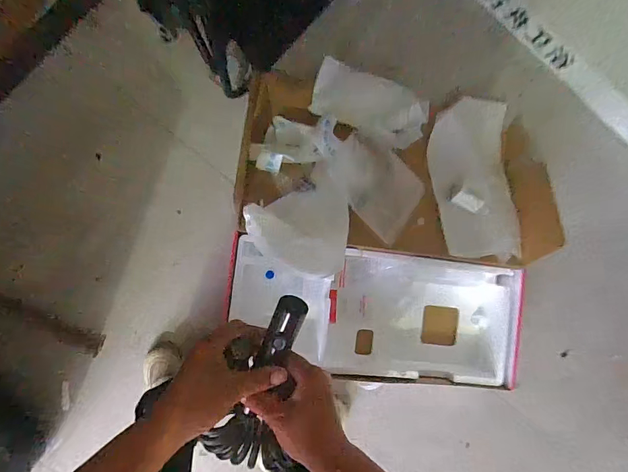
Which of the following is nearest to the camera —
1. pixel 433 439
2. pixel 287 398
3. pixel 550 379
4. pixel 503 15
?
pixel 287 398

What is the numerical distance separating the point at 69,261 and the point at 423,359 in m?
0.882

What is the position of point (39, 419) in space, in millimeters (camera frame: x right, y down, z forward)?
(-577, 384, 804)

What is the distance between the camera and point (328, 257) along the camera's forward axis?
88.5cm

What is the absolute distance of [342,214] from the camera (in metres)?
0.883

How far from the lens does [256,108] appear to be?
904 mm

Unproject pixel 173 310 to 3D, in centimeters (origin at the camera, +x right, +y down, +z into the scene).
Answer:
(-34.0, 18.0, 92.5)

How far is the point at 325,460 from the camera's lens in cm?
34.7

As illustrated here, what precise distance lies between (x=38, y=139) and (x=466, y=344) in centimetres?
111.2

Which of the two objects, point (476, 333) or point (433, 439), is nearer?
point (476, 333)

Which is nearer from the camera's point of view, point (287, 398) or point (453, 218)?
point (287, 398)

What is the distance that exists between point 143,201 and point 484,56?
36.43 inches

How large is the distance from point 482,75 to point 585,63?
0.240m

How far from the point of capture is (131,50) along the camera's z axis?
85.7 cm

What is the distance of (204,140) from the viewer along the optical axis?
950 millimetres

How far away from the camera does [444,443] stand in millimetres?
1253

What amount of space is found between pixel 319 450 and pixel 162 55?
2.897 feet

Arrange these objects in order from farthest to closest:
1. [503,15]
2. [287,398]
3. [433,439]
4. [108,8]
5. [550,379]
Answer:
[433,439] > [550,379] > [503,15] > [108,8] > [287,398]

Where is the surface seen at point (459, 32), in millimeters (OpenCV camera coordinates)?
(368, -515, 970)

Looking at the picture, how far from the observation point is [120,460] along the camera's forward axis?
306 millimetres

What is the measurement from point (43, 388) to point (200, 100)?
0.728m

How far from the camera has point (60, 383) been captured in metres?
0.837
